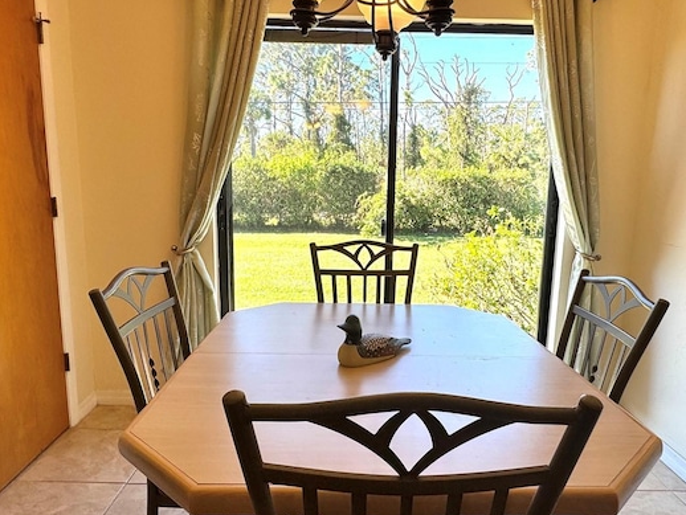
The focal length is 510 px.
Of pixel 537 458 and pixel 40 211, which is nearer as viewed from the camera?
pixel 537 458

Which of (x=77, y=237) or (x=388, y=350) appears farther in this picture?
(x=77, y=237)

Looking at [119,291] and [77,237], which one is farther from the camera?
[77,237]

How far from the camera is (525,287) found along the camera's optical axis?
2907 mm

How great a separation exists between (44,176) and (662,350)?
119 inches

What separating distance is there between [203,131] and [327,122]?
0.66m

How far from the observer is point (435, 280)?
2.93 m

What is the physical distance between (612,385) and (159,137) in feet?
7.58

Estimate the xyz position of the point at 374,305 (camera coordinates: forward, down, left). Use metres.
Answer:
(2.05, 0.19, -0.13)

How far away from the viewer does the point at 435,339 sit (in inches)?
63.7

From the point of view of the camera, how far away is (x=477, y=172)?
2.82 metres

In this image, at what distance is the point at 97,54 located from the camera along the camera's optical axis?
258cm

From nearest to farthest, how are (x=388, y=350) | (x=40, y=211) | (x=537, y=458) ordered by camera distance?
(x=537, y=458), (x=388, y=350), (x=40, y=211)

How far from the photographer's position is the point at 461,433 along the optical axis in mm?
716

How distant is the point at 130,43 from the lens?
257 centimetres

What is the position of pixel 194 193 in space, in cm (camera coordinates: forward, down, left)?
(257, -32, 74)

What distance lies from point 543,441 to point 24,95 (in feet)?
7.84

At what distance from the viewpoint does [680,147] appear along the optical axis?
7.69 ft

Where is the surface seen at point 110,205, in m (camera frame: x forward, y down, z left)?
(2.69, -0.27, 1.21)

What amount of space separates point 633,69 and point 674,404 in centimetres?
167

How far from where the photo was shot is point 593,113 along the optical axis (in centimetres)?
250

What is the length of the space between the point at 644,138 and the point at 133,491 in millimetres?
2936

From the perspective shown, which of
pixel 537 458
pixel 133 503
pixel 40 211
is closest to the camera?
pixel 537 458
